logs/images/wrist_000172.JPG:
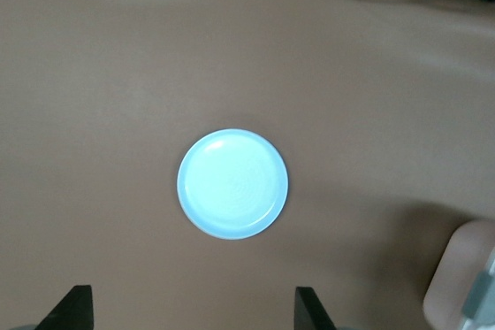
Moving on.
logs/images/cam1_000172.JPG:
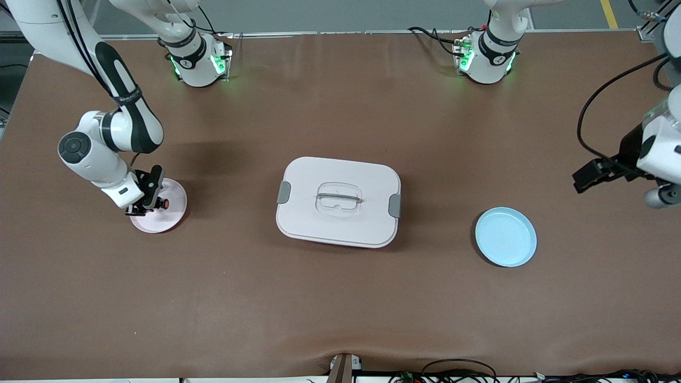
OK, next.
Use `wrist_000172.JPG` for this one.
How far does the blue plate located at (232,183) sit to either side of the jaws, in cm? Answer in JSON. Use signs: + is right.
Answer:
{"right_cm": 4.0}
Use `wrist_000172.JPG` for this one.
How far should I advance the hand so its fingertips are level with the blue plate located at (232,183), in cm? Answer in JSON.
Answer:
{"answer_cm": 42.8}
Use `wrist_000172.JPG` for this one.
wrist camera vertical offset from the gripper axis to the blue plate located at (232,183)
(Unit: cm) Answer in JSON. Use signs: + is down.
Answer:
{"down_cm": -1.2}
